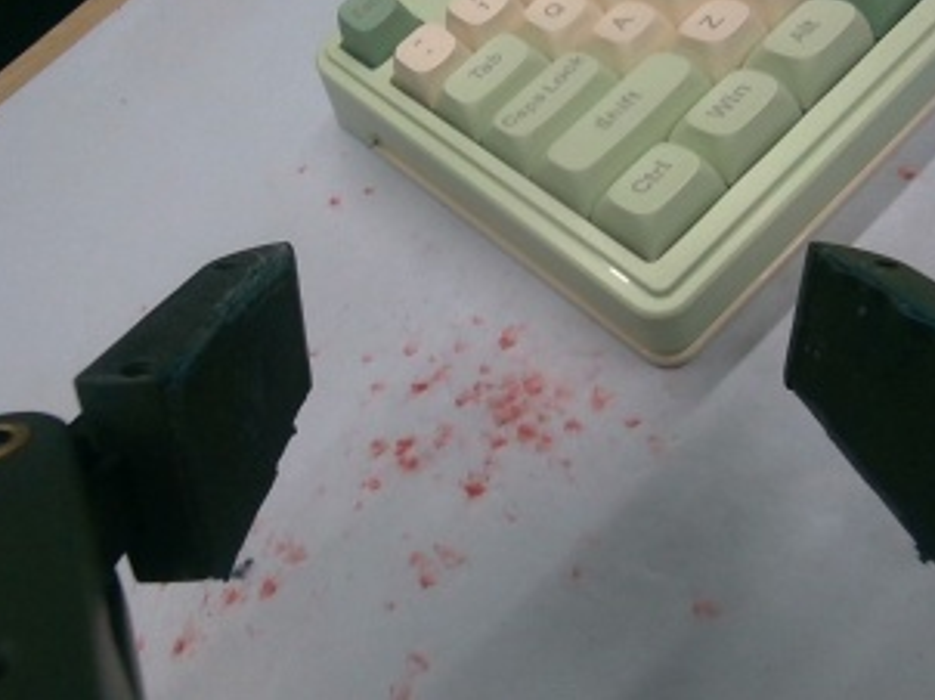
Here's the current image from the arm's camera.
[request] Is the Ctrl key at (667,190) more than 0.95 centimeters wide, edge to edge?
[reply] yes
